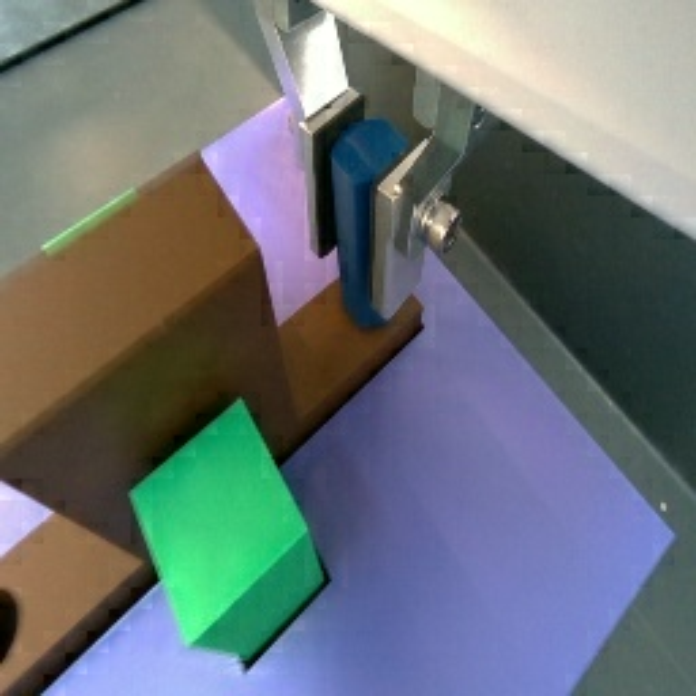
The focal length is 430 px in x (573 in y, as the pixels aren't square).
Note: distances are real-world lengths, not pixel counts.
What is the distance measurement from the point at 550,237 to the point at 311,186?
14.7 cm

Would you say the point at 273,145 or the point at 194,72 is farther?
the point at 194,72

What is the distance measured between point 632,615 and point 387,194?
0.177 m

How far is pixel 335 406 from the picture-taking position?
0.163 meters

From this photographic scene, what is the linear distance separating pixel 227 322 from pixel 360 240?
0.054m

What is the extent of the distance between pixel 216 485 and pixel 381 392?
8.2 cm

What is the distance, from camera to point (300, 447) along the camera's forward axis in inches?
6.30

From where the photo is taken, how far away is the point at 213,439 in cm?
10.2

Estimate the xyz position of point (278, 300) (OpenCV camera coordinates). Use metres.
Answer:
(-0.026, -0.015, 0.183)

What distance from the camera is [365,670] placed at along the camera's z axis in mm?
130

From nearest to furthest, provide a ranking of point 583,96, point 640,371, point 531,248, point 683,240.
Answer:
point 583,96 < point 683,240 < point 640,371 < point 531,248

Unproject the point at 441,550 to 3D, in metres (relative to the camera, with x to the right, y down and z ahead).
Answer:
(0.034, 0.051, 0.142)

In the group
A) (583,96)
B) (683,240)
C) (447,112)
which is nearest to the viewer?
(583,96)

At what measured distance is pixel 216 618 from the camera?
0.286ft

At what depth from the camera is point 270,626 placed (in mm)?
124

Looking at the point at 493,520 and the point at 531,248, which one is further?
the point at 531,248

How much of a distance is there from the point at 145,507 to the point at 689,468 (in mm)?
234

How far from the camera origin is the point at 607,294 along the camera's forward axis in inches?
8.14

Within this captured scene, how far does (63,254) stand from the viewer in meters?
0.092

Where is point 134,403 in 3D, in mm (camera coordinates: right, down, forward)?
(-44, 9, 91)

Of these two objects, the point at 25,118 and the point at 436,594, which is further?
the point at 25,118

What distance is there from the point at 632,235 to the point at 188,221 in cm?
19.4

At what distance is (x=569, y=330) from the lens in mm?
227
